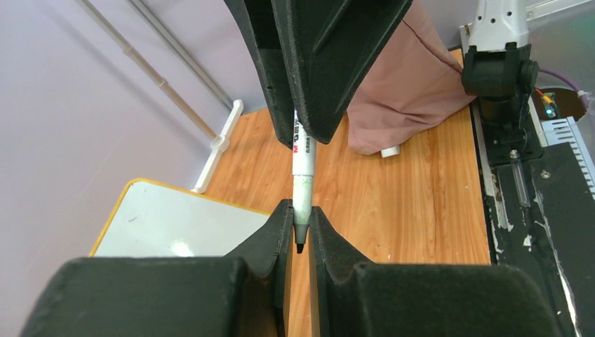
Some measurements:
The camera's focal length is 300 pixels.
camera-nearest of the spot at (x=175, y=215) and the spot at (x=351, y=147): the spot at (x=175, y=215)
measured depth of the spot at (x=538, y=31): 0.58 meters
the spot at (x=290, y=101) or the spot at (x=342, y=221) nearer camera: the spot at (x=290, y=101)
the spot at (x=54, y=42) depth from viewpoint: 0.64 meters
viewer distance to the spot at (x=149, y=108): 0.81 meters
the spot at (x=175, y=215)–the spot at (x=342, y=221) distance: 0.30 meters
